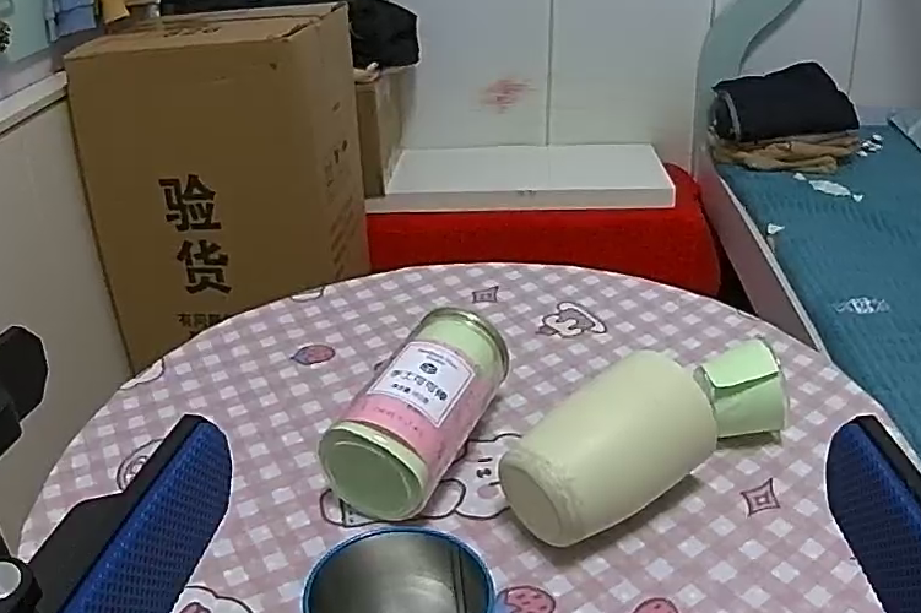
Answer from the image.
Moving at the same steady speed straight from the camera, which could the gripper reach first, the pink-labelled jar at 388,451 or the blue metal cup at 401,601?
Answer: The blue metal cup
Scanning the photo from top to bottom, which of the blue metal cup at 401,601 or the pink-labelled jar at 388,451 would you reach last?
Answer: The blue metal cup
